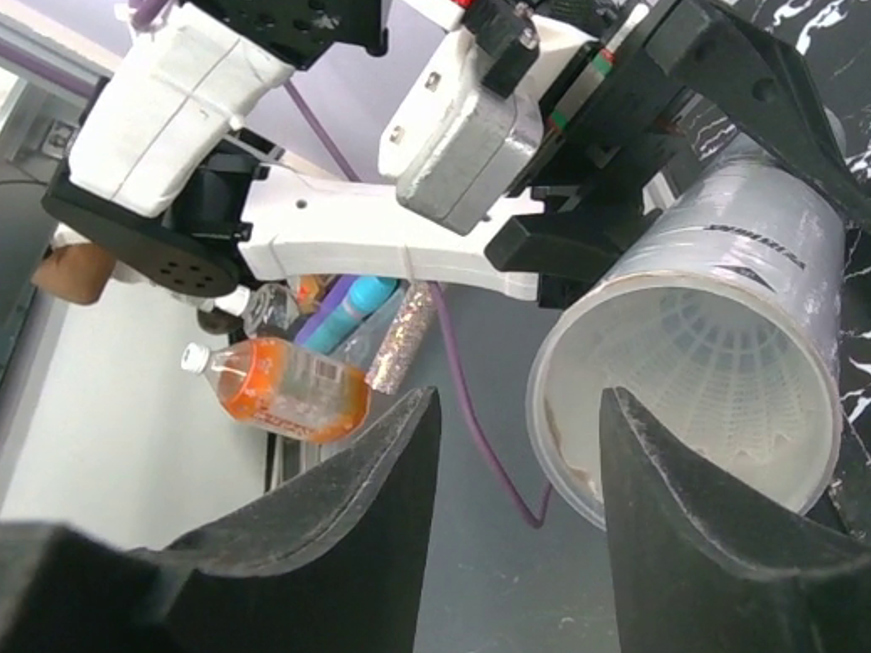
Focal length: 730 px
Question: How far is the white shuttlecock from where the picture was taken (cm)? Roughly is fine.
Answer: It's about 18 cm away.

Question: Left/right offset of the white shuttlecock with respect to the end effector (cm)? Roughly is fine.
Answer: Estimate: 5 cm right.

